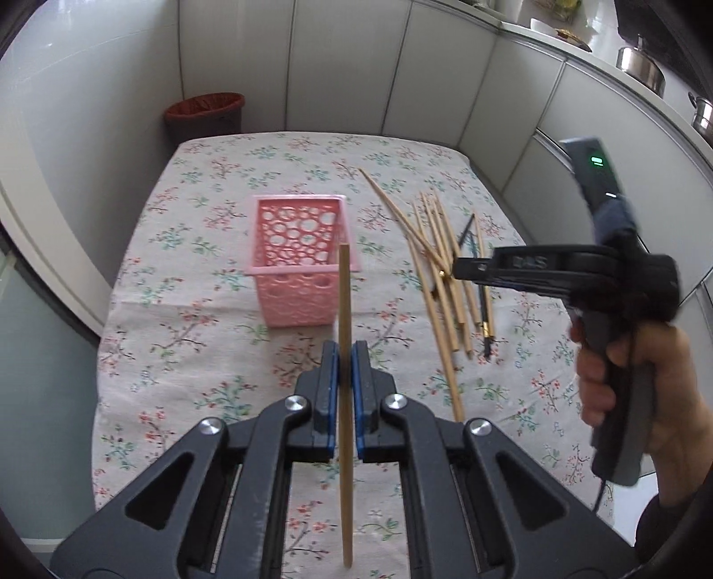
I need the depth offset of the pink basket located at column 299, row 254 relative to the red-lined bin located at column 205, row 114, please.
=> -31.4 centimeters
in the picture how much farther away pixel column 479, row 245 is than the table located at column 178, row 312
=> 12.3 centimeters
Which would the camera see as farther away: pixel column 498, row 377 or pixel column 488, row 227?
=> pixel column 488, row 227
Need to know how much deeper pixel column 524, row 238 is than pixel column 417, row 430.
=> 77.4 centimeters
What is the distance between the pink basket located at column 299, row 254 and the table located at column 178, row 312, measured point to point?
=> 13.6 centimeters
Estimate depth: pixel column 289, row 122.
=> 92.2 centimeters
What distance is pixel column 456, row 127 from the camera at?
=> 104.0 centimeters
